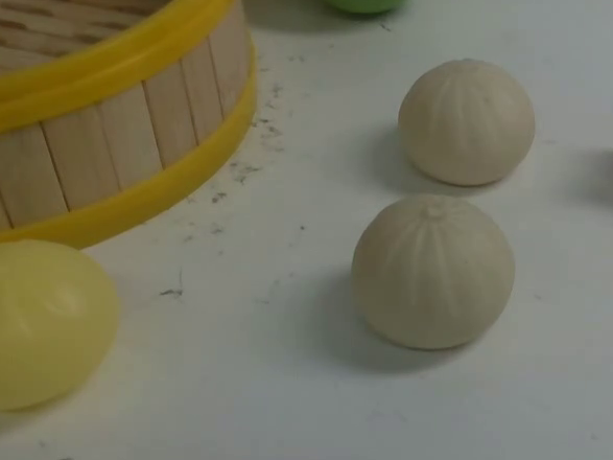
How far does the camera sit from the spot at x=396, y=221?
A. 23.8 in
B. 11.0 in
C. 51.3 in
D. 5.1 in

B.

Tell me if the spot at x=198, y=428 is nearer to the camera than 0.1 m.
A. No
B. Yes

A.

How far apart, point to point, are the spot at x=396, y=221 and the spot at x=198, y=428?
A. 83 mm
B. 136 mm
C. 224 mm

A.

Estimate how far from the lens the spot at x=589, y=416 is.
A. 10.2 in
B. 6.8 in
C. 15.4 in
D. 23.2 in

A.

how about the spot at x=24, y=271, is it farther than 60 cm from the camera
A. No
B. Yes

A.

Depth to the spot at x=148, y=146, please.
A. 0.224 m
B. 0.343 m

B.

